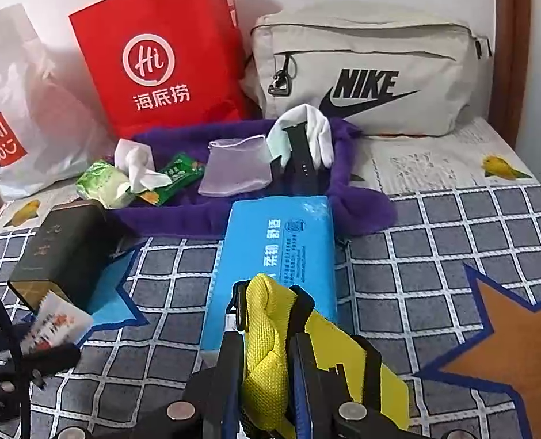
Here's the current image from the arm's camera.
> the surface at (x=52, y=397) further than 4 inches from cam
yes
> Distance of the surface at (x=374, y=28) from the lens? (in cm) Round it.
44 centimetres
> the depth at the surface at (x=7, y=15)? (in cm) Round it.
36 centimetres
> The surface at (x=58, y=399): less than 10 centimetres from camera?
no
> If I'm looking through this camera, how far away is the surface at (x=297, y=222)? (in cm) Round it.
29 centimetres
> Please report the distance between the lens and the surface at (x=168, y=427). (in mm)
64 millimetres
